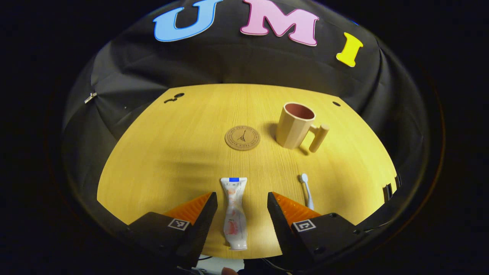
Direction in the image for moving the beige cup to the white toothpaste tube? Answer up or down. Down
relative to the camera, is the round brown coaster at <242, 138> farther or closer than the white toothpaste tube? Farther
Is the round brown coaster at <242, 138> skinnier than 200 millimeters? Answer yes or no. Yes
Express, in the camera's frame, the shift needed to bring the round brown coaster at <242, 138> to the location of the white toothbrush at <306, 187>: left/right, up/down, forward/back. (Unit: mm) 133 millimeters right / 116 millimeters down / 97 millimeters back
